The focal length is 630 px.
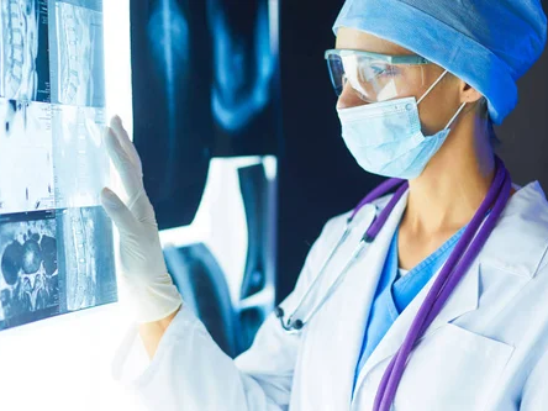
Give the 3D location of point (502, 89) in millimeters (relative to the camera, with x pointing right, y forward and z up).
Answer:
(401, 1085, 203)

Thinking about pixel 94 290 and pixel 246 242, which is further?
pixel 246 242

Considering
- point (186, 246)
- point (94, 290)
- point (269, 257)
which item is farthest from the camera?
point (269, 257)

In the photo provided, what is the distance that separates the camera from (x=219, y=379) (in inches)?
44.5

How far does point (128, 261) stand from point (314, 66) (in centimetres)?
81

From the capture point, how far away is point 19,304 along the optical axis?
36.5 inches

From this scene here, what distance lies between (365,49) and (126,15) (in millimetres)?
428

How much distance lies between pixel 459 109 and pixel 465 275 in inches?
11.5

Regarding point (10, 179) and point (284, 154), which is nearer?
point (10, 179)

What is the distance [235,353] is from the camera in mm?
1495

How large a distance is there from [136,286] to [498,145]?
0.72 m

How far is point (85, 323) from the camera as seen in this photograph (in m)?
1.07

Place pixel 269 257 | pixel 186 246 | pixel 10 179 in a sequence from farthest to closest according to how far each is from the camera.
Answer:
pixel 269 257, pixel 186 246, pixel 10 179

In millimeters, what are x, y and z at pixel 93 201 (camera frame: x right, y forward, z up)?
(-294, 1051, 6)

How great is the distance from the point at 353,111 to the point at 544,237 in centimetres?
39

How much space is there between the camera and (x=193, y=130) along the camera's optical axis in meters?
1.33

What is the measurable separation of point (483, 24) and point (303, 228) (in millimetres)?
766

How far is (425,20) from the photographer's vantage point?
1.05 meters

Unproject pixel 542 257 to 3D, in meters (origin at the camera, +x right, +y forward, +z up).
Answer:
(0.44, 1.02, -0.09)

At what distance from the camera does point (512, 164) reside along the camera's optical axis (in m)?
1.51

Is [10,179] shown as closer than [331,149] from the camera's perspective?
Yes

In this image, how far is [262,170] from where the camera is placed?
1.56m

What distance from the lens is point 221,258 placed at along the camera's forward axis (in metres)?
1.44
